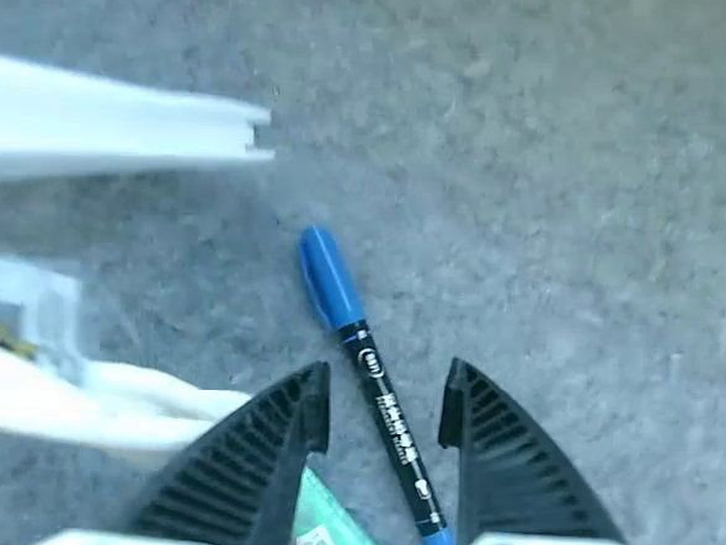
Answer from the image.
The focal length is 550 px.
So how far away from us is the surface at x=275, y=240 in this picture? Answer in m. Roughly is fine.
0.22
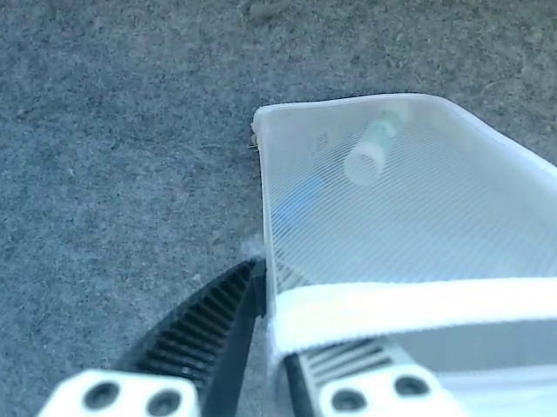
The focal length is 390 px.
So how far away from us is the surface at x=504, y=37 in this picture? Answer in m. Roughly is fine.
0.32
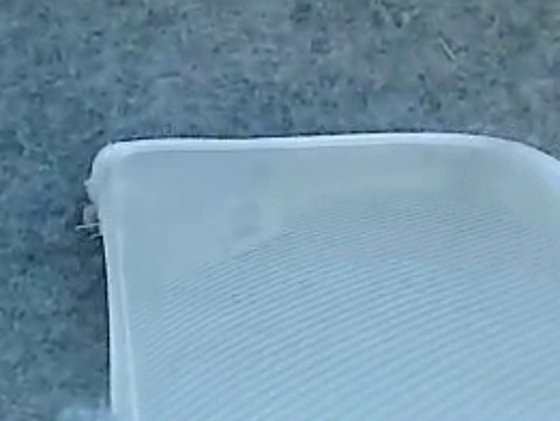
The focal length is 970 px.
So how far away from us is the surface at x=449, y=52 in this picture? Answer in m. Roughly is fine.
0.32
